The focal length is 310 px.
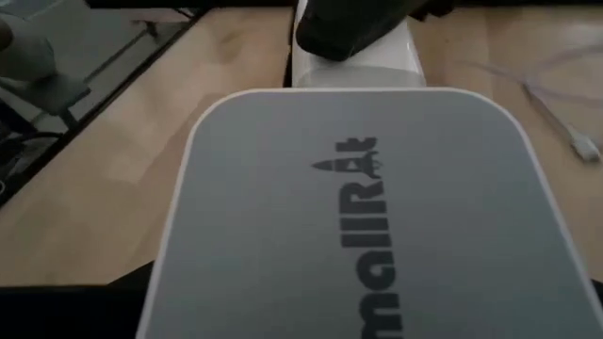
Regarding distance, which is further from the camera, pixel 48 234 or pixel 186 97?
pixel 186 97

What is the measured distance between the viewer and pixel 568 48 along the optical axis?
0.351 metres

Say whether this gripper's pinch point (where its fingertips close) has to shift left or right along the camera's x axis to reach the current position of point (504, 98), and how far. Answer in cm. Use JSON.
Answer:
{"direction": "right", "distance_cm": 19.4}

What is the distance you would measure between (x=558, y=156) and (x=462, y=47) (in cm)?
19.0

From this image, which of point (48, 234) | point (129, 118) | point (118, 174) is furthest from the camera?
point (129, 118)

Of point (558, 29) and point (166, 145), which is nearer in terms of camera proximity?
point (166, 145)

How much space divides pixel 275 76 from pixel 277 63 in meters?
0.032

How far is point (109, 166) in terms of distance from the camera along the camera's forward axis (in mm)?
306

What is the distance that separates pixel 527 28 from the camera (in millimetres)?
389

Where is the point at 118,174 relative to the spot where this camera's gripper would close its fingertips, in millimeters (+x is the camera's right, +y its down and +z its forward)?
(-195, -14, 188)

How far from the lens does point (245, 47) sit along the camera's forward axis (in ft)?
1.464

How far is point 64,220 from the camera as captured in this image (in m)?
0.265

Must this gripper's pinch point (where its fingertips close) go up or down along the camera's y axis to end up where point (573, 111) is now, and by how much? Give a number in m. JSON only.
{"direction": "up", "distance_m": 0.075}

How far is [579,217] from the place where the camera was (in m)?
0.215

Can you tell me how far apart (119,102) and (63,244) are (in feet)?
0.673

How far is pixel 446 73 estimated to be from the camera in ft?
1.130

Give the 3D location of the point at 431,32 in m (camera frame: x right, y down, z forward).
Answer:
(0.172, -0.187, 0.407)

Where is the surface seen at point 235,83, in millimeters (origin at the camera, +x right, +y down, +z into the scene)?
(-89, -111, 385)

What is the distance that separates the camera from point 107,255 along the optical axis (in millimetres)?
236

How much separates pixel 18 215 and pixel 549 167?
1.532ft

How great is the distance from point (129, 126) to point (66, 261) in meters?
0.166

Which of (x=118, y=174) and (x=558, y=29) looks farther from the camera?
(x=558, y=29)

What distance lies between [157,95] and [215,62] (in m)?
0.093

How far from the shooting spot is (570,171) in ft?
0.790

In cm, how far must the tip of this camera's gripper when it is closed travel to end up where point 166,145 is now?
26.6

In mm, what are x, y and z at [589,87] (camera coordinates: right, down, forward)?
(290, -85, 306)

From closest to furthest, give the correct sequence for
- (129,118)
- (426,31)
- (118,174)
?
1. (118,174)
2. (129,118)
3. (426,31)
